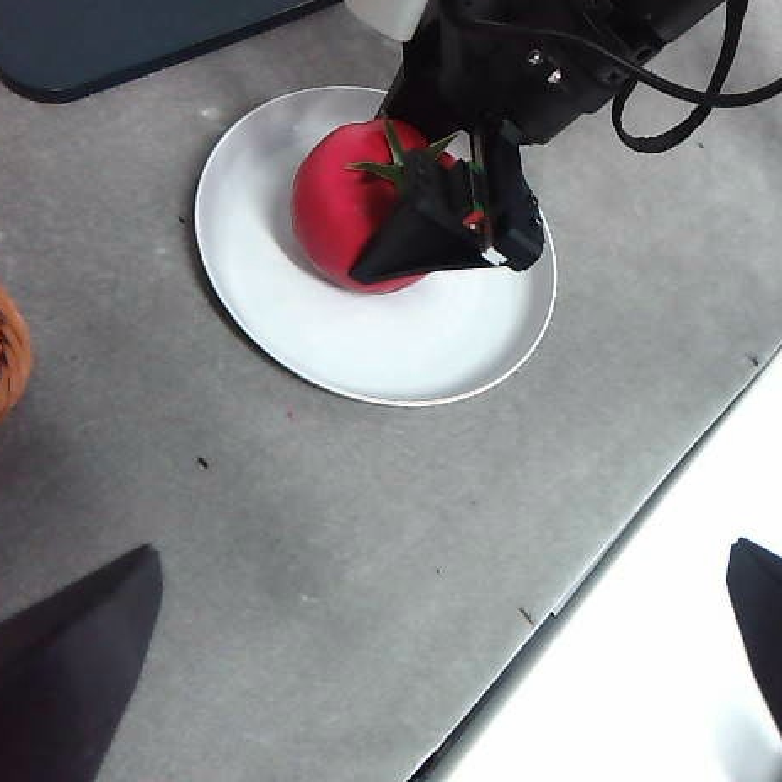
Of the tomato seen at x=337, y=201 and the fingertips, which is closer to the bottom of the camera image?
the fingertips
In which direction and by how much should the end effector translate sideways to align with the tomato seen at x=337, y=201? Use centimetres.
left: 4.9 centimeters
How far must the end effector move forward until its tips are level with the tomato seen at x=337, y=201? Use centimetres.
23.5 centimeters
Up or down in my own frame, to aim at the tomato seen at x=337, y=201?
up
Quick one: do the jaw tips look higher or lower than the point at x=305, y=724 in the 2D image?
higher
